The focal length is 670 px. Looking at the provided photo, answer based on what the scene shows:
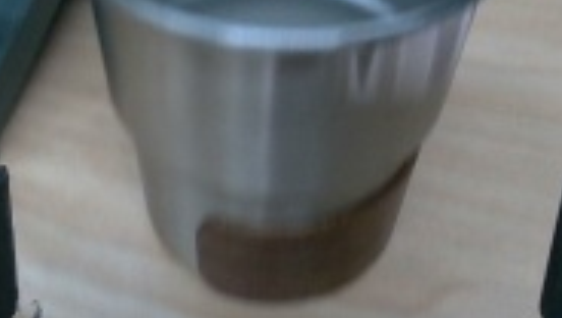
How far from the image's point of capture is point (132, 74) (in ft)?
0.361

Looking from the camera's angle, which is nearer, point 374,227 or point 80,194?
point 374,227

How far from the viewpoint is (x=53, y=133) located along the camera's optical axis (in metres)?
0.191

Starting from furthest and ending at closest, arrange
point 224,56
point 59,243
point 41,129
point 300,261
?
point 41,129, point 59,243, point 300,261, point 224,56

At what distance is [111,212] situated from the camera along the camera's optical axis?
174mm

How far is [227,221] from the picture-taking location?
5.35 inches

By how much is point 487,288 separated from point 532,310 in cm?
1.1

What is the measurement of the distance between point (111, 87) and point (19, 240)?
0.217ft

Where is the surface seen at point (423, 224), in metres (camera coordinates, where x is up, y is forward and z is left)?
(-0.017, 0.178, -0.037)

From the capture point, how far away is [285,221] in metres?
0.134

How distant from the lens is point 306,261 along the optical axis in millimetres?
146

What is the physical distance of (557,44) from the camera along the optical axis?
8.92 inches

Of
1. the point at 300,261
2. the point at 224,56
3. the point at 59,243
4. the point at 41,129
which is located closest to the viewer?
the point at 224,56

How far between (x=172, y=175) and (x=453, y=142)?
0.097m

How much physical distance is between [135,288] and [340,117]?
0.260 ft

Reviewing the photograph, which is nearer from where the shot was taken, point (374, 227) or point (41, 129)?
point (374, 227)

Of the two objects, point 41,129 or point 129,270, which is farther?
point 41,129

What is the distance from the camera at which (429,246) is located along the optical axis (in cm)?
17.4

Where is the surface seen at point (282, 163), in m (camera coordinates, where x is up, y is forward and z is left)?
(-0.001, 0.116, 0.000)

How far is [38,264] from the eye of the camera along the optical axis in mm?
163

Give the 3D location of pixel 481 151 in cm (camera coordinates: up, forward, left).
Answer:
(0.2, 19.5, -5.6)
